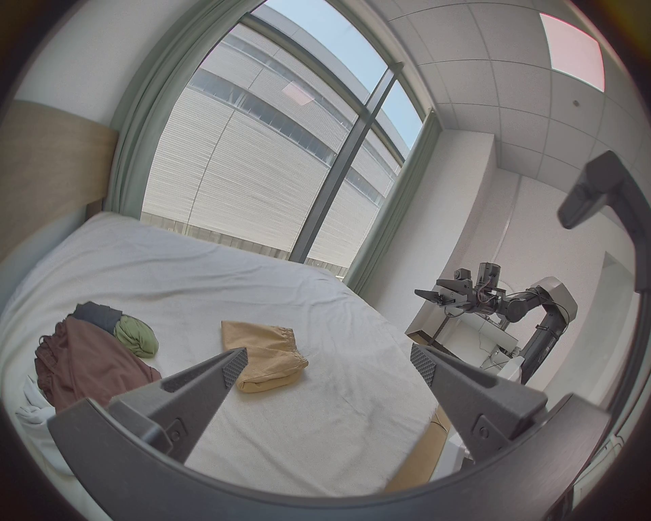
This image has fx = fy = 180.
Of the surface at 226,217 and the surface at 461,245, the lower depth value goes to the surface at 226,217.
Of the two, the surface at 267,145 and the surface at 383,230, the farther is the surface at 383,230.
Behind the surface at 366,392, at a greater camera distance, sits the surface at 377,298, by 1.7 metres.
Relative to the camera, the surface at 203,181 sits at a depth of 1.0 metres.
